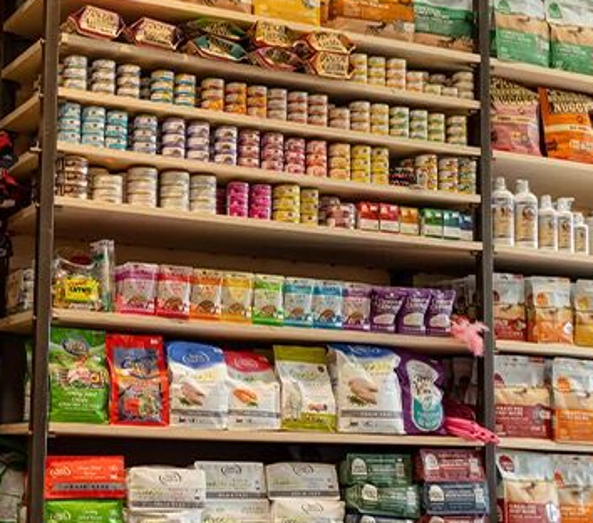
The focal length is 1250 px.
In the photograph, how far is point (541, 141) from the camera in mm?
5445

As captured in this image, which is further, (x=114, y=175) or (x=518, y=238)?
(x=518, y=238)

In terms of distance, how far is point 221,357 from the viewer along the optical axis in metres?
4.51

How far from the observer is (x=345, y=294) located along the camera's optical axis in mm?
4815

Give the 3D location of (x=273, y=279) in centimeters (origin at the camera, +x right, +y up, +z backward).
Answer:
(-8, -7, -464)

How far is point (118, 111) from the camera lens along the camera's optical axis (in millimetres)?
4411

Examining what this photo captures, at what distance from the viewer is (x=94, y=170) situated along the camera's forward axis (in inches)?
173

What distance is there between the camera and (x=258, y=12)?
476cm

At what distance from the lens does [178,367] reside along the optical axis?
173 inches

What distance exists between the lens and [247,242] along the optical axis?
4.90 meters

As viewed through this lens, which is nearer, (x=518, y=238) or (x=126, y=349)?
(x=126, y=349)

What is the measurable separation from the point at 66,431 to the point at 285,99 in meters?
1.52

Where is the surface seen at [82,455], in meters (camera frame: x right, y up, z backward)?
(-0.79, -0.72, -4.58)

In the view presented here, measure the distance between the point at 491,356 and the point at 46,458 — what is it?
1.85m

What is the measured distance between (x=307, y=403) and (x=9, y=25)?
5.89ft

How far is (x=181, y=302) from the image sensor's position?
4.44m

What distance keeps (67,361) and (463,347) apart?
160 cm

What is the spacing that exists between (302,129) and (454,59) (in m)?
0.79

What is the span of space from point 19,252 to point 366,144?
1.40 meters

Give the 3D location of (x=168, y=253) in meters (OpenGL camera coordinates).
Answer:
(-0.51, 0.03, -4.99)
